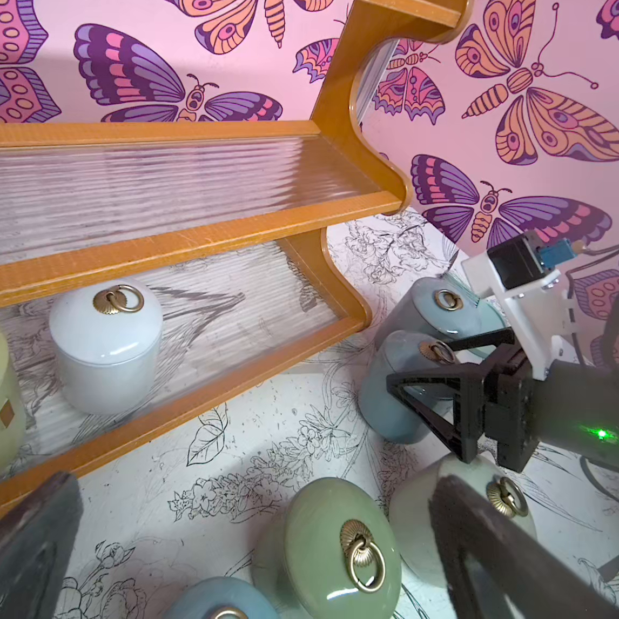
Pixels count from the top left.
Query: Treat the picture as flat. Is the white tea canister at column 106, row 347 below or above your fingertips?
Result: above
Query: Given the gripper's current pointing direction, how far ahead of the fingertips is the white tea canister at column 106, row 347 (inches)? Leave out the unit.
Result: 5.2
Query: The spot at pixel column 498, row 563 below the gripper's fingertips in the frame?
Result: yes
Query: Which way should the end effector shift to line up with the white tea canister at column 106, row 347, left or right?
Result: left
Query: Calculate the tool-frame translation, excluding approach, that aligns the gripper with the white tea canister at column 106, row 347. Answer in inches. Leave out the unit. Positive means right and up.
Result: [-3.9, -2.0]
